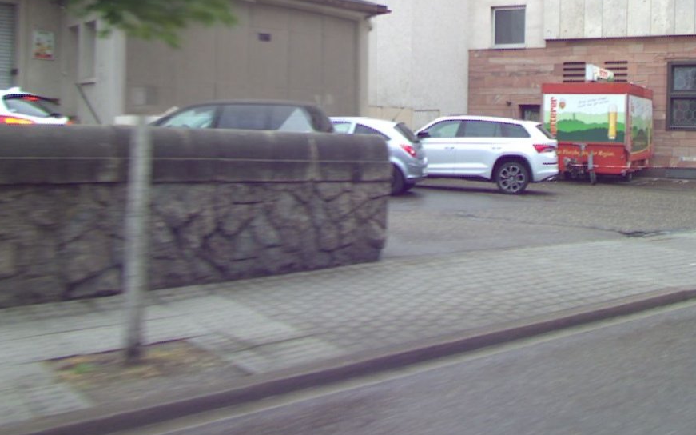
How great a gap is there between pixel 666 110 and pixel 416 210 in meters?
16.0

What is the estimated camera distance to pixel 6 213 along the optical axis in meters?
6.19

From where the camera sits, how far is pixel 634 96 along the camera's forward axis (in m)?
21.6

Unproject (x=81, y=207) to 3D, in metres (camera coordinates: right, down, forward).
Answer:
(-2.13, -0.09, 6.55)

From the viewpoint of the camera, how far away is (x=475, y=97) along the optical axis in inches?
1119

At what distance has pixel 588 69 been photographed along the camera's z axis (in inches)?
874

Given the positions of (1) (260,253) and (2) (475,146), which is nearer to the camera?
(1) (260,253)

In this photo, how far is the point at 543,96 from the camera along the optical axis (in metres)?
22.5

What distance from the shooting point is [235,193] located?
7377 mm

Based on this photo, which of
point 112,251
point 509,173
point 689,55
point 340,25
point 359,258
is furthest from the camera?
point 689,55

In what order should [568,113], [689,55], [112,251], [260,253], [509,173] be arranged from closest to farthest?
[112,251], [260,253], [509,173], [568,113], [689,55]

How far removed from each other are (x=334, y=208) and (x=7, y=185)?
10.1 ft

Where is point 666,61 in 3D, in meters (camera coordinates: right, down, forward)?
(10.37, -4.85, 24.85)

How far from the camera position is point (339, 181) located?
8051 mm

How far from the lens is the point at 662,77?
2498 centimetres

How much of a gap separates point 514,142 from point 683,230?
5.62 metres

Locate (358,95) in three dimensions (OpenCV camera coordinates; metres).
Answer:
(0.28, -2.96, 19.78)

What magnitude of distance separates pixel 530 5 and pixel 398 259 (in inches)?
821

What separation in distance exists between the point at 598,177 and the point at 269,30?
9.80 meters

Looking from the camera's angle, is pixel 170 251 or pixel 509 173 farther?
pixel 509 173

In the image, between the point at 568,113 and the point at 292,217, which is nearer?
the point at 292,217

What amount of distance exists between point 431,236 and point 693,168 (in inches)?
711

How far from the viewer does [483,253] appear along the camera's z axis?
9091mm
